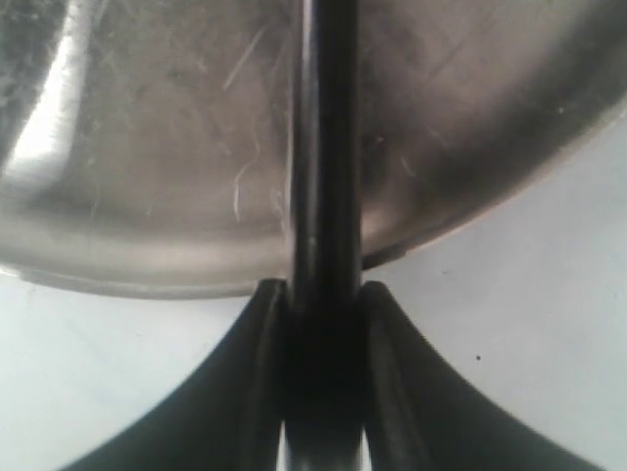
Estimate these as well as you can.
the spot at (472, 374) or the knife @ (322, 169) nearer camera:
The knife @ (322, 169)
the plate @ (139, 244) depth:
13.3 cm
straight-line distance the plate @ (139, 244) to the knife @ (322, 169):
5.7 cm
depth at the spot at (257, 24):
11.4 cm
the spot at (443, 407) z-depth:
7.1 cm
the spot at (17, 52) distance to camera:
11.9 cm
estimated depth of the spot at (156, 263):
13.4 cm
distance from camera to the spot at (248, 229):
13.0 cm
